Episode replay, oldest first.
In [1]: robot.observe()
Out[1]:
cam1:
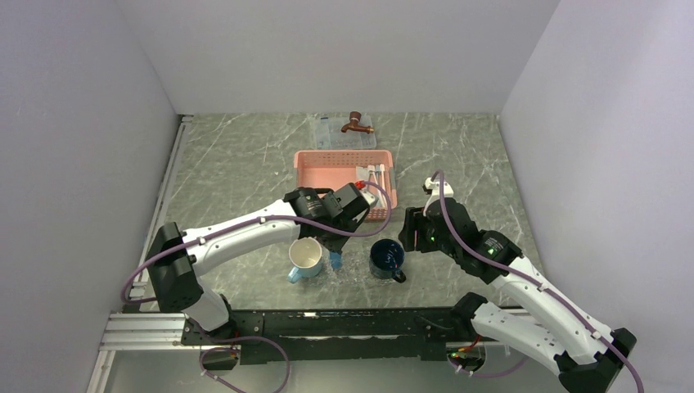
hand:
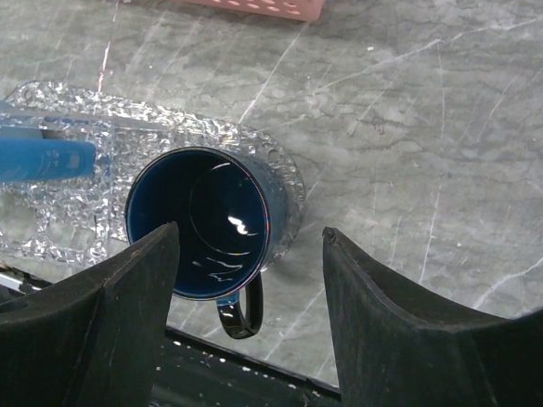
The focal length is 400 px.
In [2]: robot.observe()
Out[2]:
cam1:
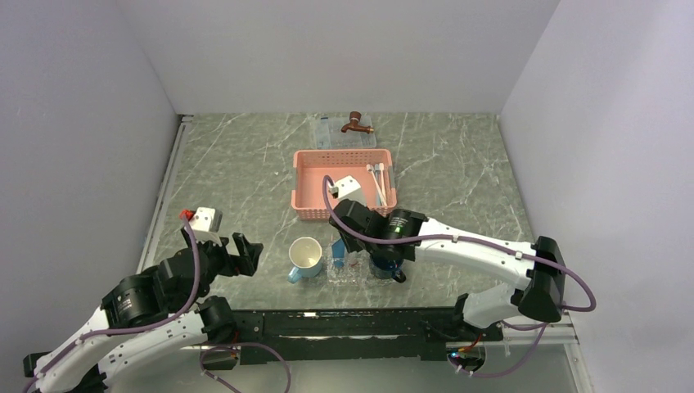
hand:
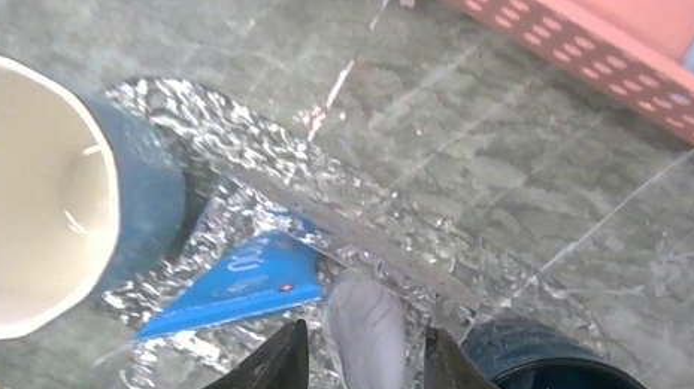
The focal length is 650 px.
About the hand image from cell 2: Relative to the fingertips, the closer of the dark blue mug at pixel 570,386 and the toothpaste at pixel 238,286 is the toothpaste.
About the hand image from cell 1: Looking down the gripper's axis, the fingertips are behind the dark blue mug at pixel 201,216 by 9.7 cm.
